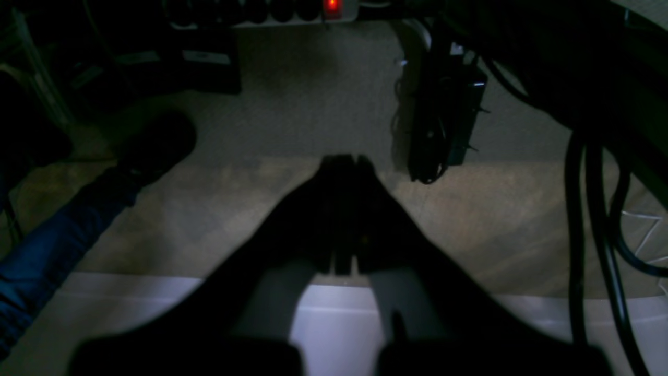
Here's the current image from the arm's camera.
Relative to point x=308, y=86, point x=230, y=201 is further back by 23.0 centimeters.
